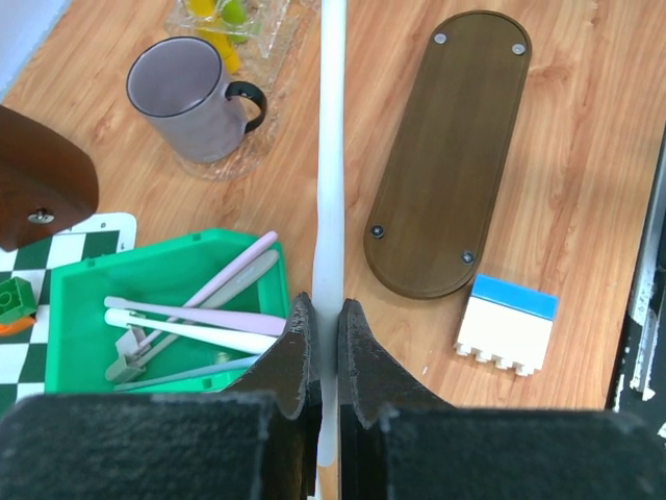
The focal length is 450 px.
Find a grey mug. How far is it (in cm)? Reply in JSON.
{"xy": [185, 94], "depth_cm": 45.0}
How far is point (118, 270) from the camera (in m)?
0.36
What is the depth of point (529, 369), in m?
0.34
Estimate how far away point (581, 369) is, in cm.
35.7
